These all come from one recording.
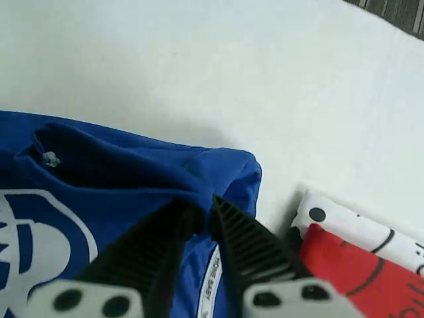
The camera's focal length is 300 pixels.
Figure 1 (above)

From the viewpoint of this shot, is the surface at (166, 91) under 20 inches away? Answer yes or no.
Yes
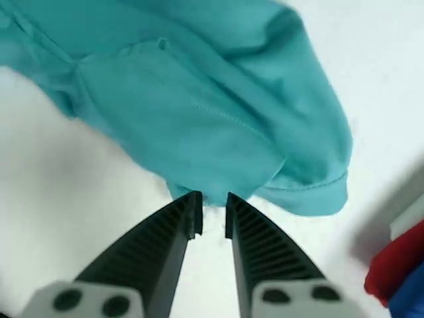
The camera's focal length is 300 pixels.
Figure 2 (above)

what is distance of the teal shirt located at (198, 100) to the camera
Around 8.1 inches
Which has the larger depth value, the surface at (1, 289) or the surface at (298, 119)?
The surface at (1, 289)
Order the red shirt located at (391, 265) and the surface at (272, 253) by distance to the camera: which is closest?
The surface at (272, 253)
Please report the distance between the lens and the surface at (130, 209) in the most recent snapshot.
Around 9.4 inches
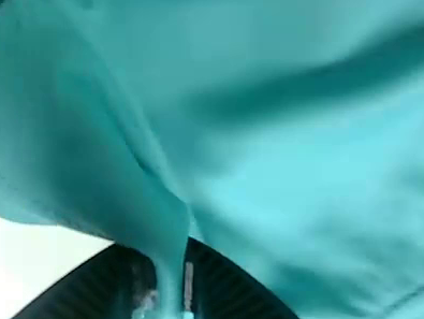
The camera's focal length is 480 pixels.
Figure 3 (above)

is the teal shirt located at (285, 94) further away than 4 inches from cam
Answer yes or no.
Yes
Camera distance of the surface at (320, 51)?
Around 5.5 inches
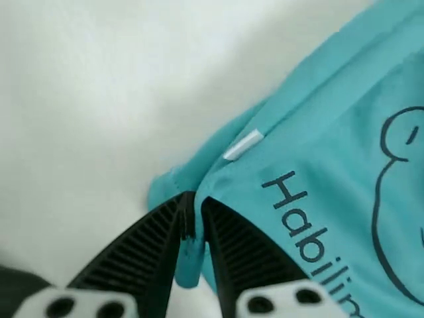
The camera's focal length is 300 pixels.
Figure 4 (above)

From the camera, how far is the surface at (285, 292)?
Around 3.0 inches
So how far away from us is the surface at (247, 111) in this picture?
Around 6.1 inches
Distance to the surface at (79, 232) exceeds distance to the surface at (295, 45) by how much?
Around 1.4 inches
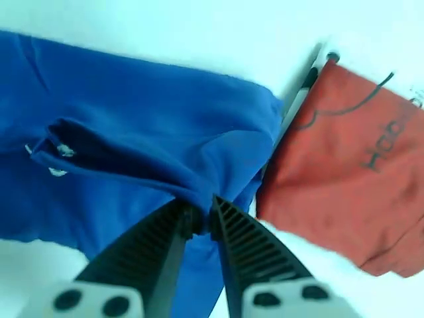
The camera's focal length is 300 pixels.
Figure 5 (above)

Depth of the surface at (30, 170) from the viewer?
Around 9.0 inches
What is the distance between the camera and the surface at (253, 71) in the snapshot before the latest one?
Around 6.1 inches
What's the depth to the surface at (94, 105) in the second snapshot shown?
Around 8.1 inches
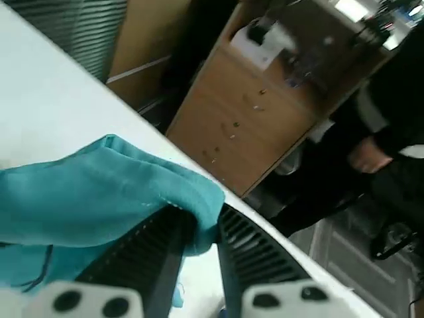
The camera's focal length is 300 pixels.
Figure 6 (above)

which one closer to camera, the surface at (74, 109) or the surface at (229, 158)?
The surface at (74, 109)
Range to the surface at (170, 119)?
Around 79.9 inches
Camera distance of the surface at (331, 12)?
Around 48.1 inches
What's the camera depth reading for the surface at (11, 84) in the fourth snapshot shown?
Around 7.0 inches
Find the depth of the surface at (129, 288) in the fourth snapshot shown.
Around 3.2 inches
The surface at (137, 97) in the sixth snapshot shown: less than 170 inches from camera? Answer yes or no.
Yes
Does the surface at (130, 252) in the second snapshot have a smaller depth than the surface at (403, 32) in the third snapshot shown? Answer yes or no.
Yes
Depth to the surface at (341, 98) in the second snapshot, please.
Around 8.5 inches
